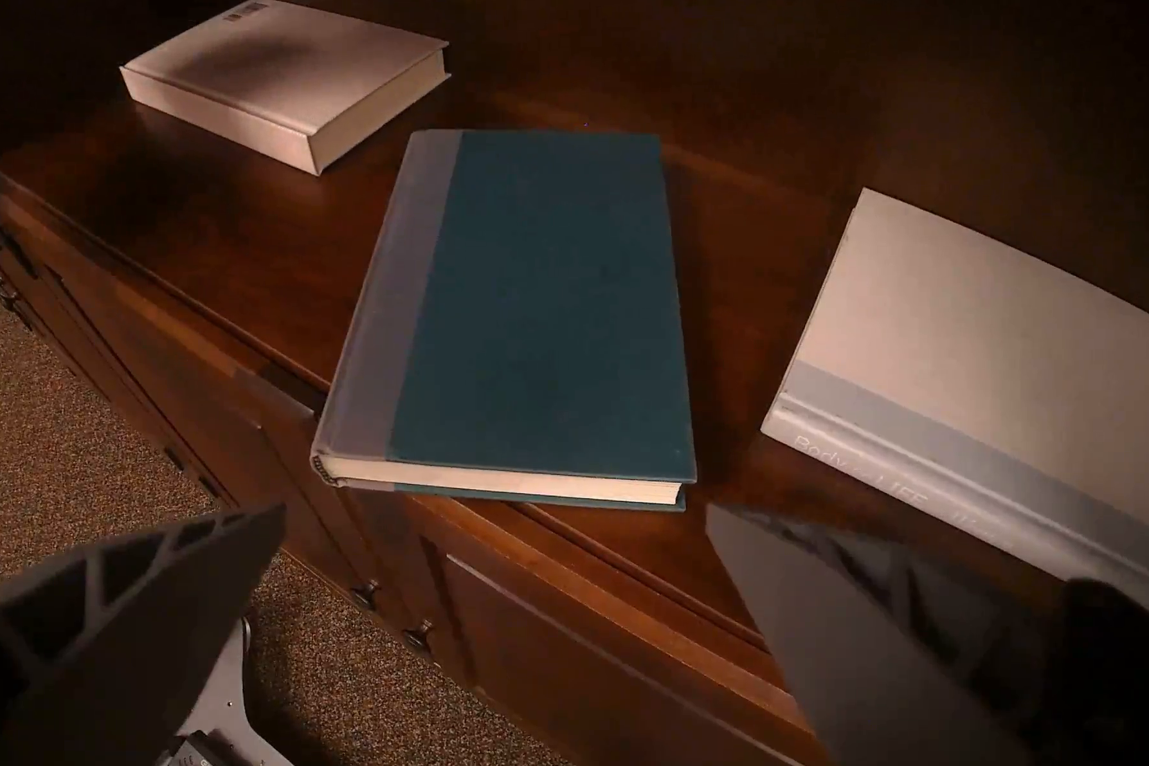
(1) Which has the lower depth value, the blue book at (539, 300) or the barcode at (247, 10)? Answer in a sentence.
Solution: The blue book is nearer the lens.
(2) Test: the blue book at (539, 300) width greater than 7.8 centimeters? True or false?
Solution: True
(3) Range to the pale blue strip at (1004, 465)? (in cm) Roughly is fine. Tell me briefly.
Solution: Roughly 25 centimeters.
